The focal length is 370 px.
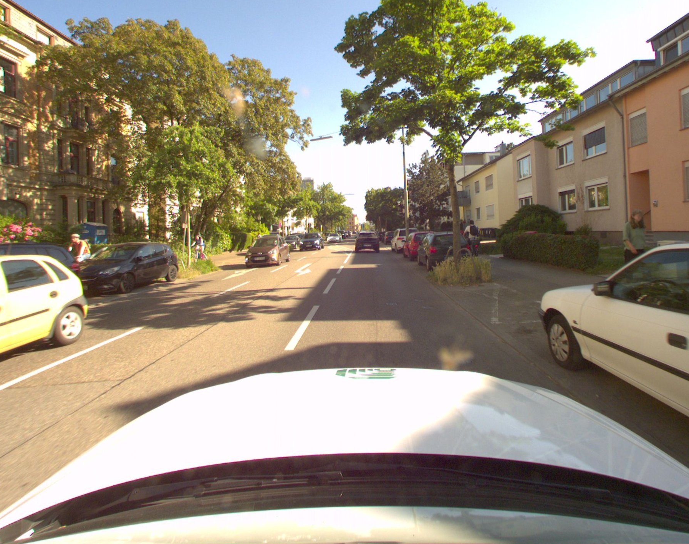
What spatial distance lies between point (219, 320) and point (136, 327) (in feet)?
4.81

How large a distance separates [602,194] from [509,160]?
1481cm

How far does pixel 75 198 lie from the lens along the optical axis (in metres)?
23.7

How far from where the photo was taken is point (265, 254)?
18.5m

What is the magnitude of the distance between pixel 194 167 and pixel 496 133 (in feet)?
39.6

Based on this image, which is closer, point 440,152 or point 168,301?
point 168,301

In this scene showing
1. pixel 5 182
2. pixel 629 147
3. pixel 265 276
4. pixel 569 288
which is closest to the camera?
pixel 569 288

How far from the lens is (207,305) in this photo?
8.82 m

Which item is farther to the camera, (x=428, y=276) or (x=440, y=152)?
(x=428, y=276)

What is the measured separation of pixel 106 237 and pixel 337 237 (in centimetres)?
3282

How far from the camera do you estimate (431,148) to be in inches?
393

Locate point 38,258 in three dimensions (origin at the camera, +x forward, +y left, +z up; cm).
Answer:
(561, 440, 22)

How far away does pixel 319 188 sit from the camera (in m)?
76.9

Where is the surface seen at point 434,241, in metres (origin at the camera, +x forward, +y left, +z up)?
(13.29, -3.27, 1.10)

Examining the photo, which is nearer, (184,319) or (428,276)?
(184,319)

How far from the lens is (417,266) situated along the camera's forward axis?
1559 centimetres

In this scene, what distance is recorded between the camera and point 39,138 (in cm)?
2245

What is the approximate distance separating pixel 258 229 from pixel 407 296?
37.9 m

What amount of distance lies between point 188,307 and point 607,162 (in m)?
22.1

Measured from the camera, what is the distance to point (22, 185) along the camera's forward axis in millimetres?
21346

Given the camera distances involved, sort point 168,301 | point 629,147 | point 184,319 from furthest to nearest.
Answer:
point 629,147 > point 168,301 > point 184,319

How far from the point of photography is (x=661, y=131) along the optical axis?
1544 centimetres

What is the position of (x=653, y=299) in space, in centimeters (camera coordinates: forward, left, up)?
(272, -231, -20)
